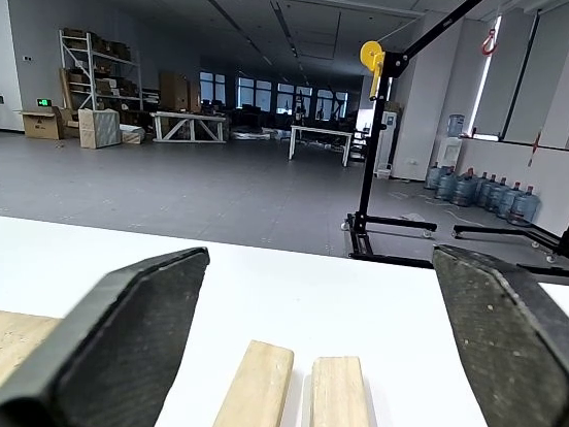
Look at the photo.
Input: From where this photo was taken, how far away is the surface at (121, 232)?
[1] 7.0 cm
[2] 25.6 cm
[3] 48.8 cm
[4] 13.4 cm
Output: [3]
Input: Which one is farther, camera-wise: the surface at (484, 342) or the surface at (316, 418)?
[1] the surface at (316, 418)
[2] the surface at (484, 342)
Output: [1]
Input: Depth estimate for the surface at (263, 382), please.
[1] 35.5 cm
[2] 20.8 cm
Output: [2]
